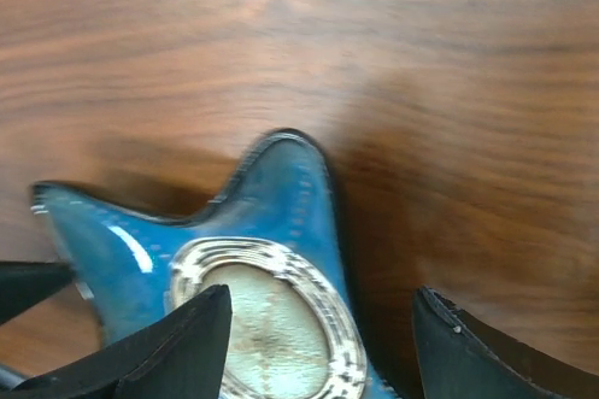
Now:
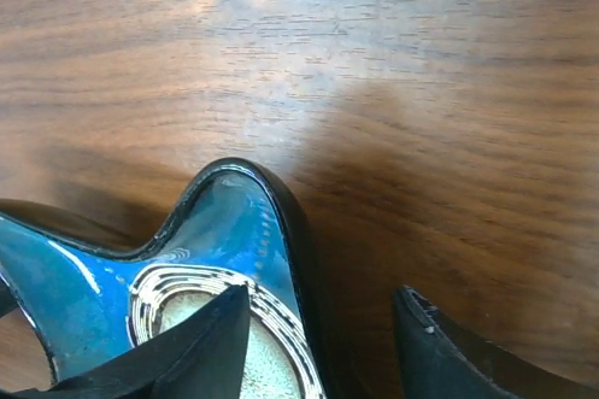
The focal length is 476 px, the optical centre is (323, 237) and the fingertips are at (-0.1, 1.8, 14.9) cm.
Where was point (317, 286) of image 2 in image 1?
[350, 250]
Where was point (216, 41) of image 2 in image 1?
[261, 40]
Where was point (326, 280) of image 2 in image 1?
[353, 248]
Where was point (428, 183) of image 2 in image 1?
[443, 157]
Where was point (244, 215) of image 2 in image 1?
[288, 186]
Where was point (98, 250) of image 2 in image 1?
[156, 218]
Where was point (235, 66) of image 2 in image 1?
[276, 61]
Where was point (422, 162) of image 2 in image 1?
[438, 138]
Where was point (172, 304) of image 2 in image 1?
[213, 276]
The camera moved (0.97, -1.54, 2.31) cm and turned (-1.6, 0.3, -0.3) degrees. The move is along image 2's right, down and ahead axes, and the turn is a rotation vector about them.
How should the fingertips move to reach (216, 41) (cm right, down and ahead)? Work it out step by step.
Match in image 1: (261, 40)
Lens distortion: small
Corrected for the turn = (261, 40) rotated by (1.6, -0.3, 0.3) degrees = (259, 24)
Disparity in x = 259 − 216 = 43 px
Pixels from centre = 259 − 323 = -64 px
Depth = (focal length × move right − pixels from centre × move ahead) / disparity = (476 × 0.97 − (-64) × 2.31) / 43 = (461.72 − (-147.84)) / 43 = 609.56 / 43 = 14.2 cm
Right of the camera = (x − centre x) × depth / focal length = (216 − 323) × 14.2 / 476 = -3.2 cm
Down from the camera = (y − centre y) × depth / focal length = (41 − 237) × 14.2 / 476 = -5.8 cm
From the fingertips = (right, down, depth) − fingertips = (-3.2, -5.8, 14.2) − (-0.1, 1.8, 14.9) = (-3.1, -7.6, -0.7) cm
Between the fingers? no
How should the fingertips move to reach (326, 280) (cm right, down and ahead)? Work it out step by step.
Match in image 1: (353, 248)
Lens distortion: small
Corrected for the turn = (353, 248) rotated by (1.6, -0.3, 0.3) degrees = (350, 235)
Disparity in y = 235 − 280 = -45 px
Pixels from centre = 235 − 237 = -2 px
Depth = (focal length × move down − pixels from centre × move ahead) / disparity = (476 × (-1.54) − (-2) × 2.31) / (-45) = (-733.04 − (-4.62)) / (-45) = -728.42 / (-45) = 16.2 cm
Right of the camera = (x − centre x) × depth / focal length = (326 − 323) × 16.2 / 476 = 0.1 cm
Down from the camera = (y − centre y) × depth / focal length = (280 − 237) × 16.2 / 476 = 1.5 cm
From the fingertips = (right, down, depth) − fingertips = (0.1, 1.5, 16.2) − (-0.1, 1.8, 14.9) = (0.2, -0.3, 1.3) cm
Between the fingers? maybe
